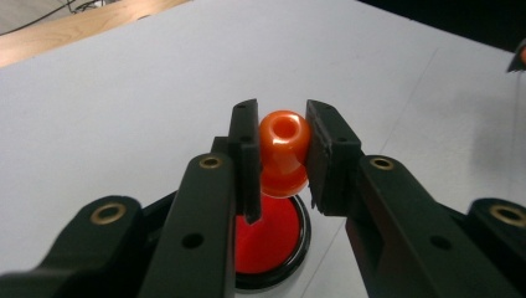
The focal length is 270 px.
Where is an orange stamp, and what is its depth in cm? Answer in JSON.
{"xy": [284, 152], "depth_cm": 9.5}
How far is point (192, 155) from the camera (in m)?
0.190
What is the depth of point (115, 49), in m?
0.263
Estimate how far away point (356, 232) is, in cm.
7.3
